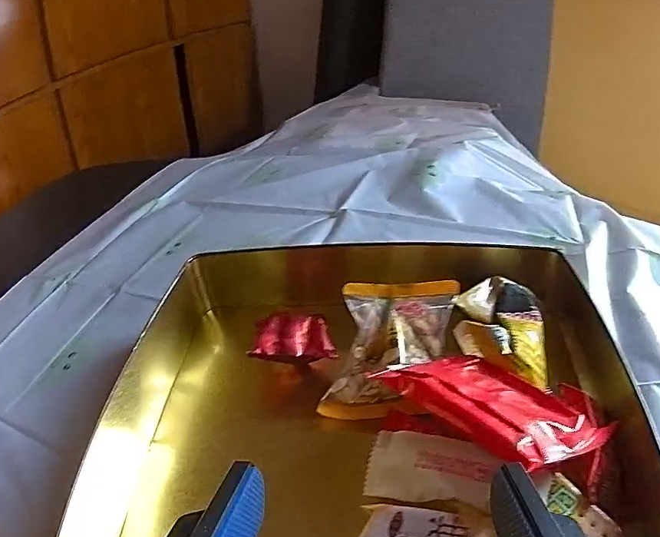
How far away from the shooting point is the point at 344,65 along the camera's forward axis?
1.12m

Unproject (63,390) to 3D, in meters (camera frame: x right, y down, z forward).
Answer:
(-0.207, 0.084, 0.312)

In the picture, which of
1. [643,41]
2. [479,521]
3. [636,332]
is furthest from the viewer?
[643,41]

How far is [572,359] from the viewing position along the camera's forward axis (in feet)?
0.92

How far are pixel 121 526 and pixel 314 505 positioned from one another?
4.36 inches

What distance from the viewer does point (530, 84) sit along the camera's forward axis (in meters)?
0.89

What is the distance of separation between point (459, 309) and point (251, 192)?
327 mm

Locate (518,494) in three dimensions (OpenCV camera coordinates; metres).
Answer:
(0.040, 0.048, 0.087)

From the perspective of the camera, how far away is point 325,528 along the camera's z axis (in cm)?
20.8

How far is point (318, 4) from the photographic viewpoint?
4.154 ft

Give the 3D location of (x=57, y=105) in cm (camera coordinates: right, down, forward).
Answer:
(-54.0, -34.1, 79.0)

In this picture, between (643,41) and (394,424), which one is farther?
(643,41)

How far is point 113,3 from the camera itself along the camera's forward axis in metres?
0.84

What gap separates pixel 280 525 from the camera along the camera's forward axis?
0.695ft

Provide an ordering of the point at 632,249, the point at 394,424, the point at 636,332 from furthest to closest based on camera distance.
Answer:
1. the point at 632,249
2. the point at 636,332
3. the point at 394,424

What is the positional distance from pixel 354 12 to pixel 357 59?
0.13 meters

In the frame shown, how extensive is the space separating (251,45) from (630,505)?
1.51 metres

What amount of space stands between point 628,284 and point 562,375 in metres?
0.14

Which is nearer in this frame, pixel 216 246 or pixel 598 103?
pixel 216 246

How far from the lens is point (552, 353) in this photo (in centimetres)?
28.9

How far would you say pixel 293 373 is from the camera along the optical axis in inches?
11.81

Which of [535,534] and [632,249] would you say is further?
[632,249]

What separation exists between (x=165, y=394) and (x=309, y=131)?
560 mm
